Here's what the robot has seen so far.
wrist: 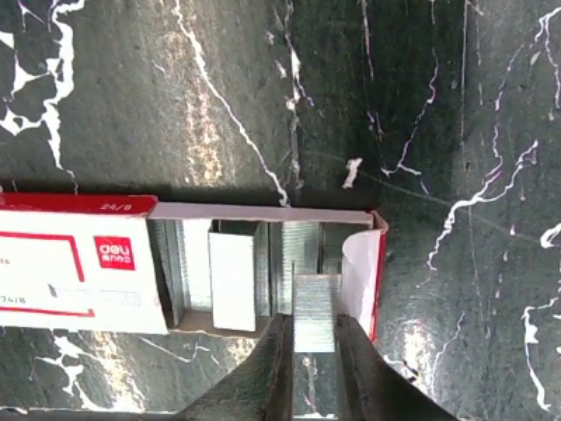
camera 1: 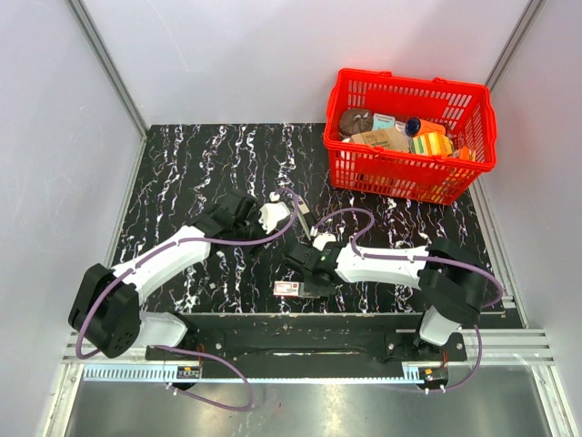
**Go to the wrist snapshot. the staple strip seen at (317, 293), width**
1.2 cm

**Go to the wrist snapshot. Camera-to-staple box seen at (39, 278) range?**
15.1 cm

